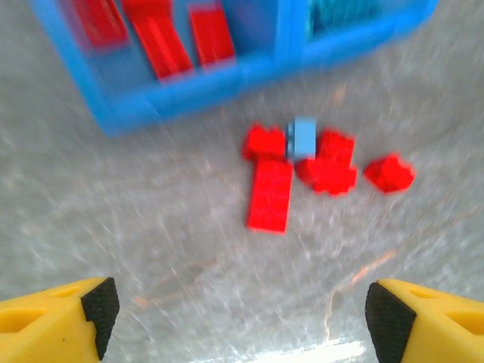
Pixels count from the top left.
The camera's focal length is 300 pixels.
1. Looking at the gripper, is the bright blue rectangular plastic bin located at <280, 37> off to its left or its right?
Right, I think.
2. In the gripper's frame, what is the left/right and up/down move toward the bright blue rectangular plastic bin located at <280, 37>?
It's 2.7 centimeters right and 7.3 centimeters up.
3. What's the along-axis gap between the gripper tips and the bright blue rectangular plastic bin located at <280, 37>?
Around 17.4 centimeters forward.
